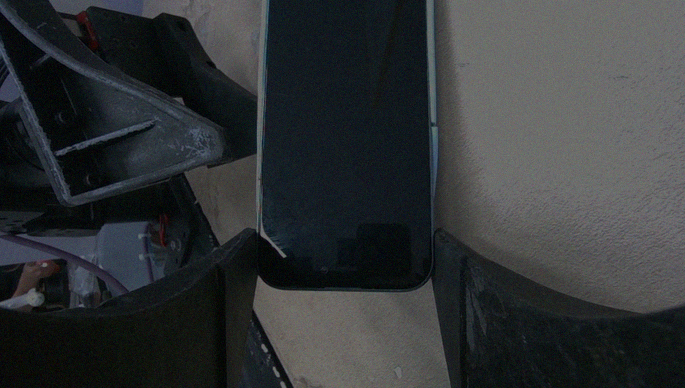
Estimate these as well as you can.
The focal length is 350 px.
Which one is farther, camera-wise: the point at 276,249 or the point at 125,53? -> The point at 125,53
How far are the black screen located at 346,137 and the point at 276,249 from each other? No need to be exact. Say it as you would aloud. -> Five centimetres
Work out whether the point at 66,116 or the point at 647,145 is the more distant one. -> The point at 66,116
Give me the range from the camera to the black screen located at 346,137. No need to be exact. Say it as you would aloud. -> Fourteen centimetres
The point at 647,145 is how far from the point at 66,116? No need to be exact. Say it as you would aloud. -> Twenty-three centimetres
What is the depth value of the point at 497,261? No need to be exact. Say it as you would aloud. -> Fourteen centimetres
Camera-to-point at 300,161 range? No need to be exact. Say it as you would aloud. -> Fourteen centimetres
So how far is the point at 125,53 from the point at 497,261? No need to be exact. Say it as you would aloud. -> Twenty-three centimetres
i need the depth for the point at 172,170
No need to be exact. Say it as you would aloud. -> Fifteen centimetres
